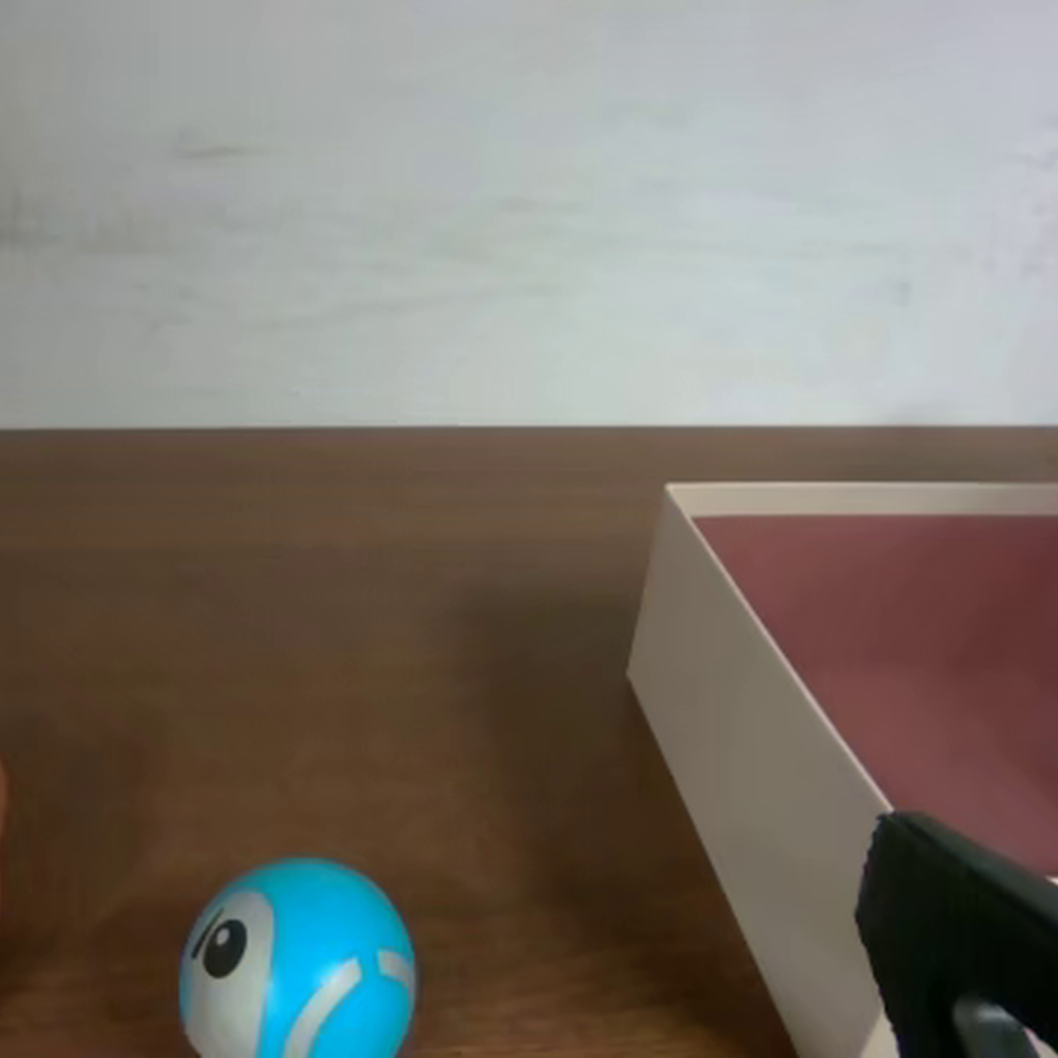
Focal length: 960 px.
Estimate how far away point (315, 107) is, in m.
0.528
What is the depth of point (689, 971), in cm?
28.6
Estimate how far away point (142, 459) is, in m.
0.562
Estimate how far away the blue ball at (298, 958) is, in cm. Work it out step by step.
True size ≈ 5.5 cm
Edge pixels: (183, 958), (412, 958)
Size in the image = 412 − 183 = 229 px
Distance = focal length × true size ÷ size in the image = 960 × 5.5 ÷ 229 = 23.1 cm
